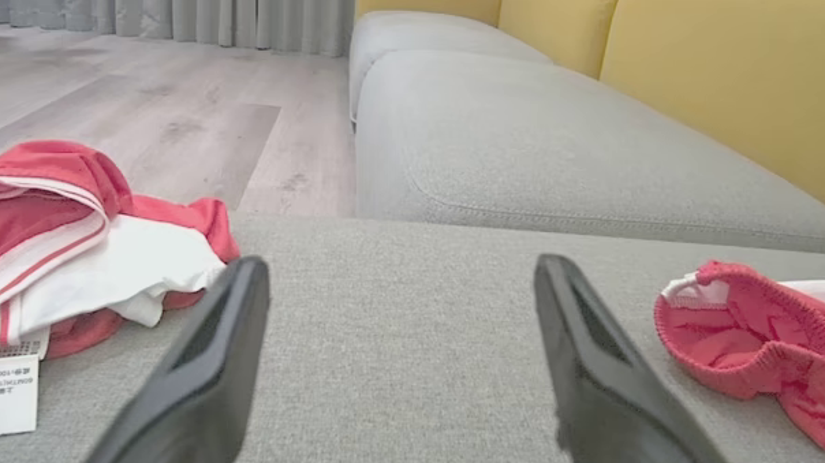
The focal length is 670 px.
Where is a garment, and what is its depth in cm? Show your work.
Position in the image: (63, 256)
Endpoints: (5, 152), (71, 352)
Apparent span = sqrt((71 - 5)^2 + (352 - 152)^2) = 211 px
Physical span ≈ 10.5 cm
Depth = focal length * physical span / apparent span = 670 * 10.5 / 211 = 33.3 cm
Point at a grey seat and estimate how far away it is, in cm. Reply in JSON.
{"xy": [506, 142], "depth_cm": 84.4}
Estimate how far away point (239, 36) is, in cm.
376.4
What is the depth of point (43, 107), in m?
2.145
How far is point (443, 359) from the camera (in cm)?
33.7
